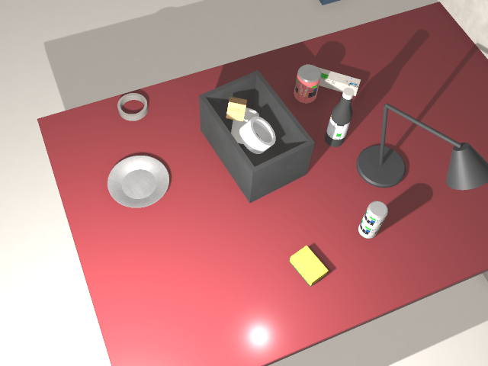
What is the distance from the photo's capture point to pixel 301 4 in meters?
3.24

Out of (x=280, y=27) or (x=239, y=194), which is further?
(x=280, y=27)

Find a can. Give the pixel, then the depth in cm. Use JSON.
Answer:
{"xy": [307, 83], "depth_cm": 176.7}

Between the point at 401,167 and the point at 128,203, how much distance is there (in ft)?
2.69

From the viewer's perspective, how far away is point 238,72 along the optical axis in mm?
1912

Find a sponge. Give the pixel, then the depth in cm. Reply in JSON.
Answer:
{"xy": [308, 265], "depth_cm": 153.0}

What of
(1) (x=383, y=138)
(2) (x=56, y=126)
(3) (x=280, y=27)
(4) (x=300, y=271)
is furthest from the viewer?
(3) (x=280, y=27)

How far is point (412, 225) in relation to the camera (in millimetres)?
1642

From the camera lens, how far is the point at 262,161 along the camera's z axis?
1730 millimetres

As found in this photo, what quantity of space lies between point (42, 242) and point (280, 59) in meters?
1.29

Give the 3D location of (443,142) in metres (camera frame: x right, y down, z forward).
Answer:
(0.631, -0.129, 1.798)

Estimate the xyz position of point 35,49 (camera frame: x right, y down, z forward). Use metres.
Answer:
(-1.094, -0.698, 2.982)

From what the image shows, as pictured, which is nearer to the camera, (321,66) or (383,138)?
(383,138)

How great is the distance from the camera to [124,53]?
9.822ft

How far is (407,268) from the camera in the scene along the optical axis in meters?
1.57

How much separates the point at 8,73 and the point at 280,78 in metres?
1.66

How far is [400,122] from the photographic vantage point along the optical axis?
1831mm

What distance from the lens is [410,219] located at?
165.2 centimetres

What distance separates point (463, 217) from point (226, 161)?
714 mm
